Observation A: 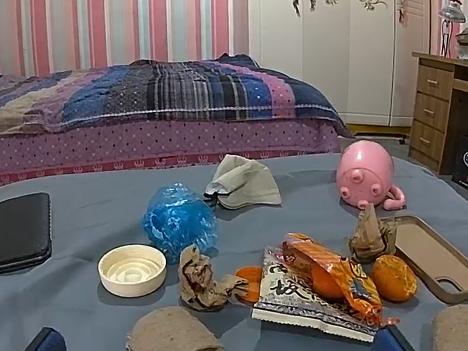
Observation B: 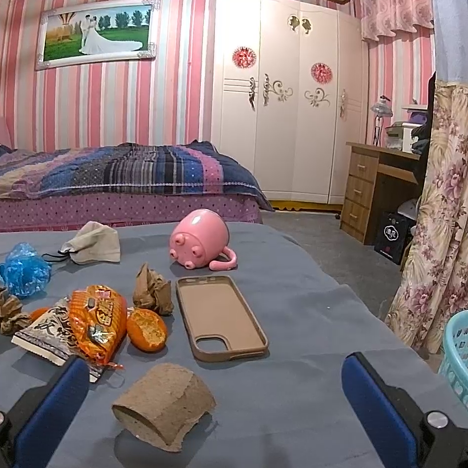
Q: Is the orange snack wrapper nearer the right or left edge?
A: left
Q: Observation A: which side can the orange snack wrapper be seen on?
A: right
